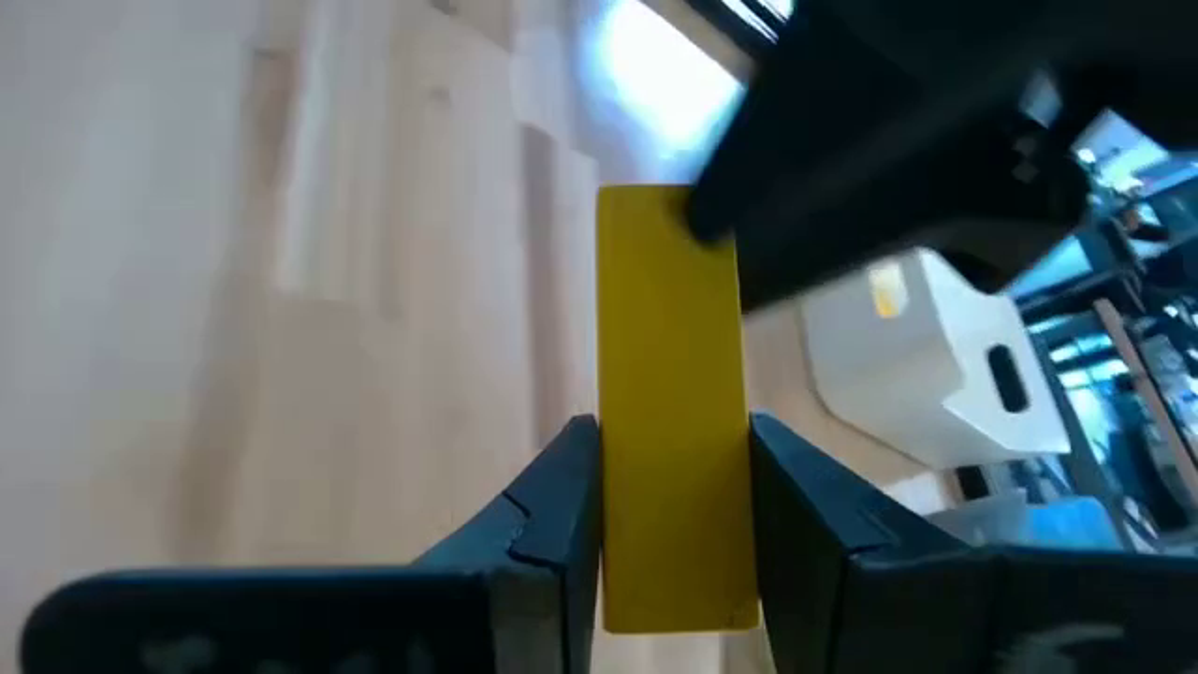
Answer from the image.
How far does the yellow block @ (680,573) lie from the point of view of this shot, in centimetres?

~8.9 cm

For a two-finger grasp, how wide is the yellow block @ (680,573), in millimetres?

~23 mm

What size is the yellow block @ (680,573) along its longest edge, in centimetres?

~7.0 cm

